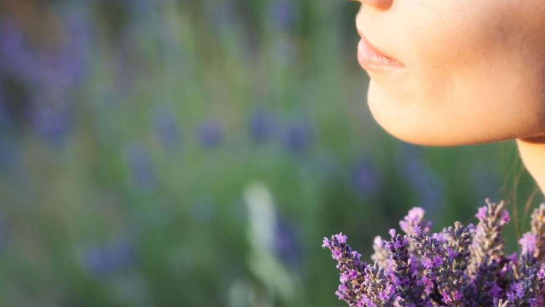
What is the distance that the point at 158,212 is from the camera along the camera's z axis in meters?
2.70

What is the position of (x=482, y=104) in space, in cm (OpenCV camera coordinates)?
(25, -6, 113)

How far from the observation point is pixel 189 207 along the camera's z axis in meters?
2.74

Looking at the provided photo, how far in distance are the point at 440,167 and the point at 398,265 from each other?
1.69 metres

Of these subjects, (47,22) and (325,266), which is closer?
(325,266)

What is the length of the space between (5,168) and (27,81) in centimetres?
72

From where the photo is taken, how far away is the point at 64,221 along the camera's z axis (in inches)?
119

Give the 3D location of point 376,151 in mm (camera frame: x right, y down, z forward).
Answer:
(312, -5, 2791)

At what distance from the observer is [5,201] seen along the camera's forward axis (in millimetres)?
3214

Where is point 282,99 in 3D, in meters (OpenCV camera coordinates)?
(0.03, -0.17, 2.96)

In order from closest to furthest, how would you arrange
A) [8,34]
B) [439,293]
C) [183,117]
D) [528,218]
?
1. [439,293]
2. [528,218]
3. [183,117]
4. [8,34]

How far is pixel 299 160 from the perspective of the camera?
2.54 metres

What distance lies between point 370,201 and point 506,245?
52 centimetres

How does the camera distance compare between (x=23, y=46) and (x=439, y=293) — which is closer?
(x=439, y=293)

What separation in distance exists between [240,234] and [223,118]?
62 centimetres

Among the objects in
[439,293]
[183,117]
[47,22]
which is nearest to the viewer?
[439,293]

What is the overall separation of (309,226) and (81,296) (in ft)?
2.44

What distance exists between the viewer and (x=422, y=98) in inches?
45.5

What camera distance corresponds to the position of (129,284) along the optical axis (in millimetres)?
2386

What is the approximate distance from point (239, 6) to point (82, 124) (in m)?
0.99

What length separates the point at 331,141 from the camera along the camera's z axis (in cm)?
291

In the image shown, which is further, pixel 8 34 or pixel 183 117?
pixel 8 34

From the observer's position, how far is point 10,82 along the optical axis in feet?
16.4
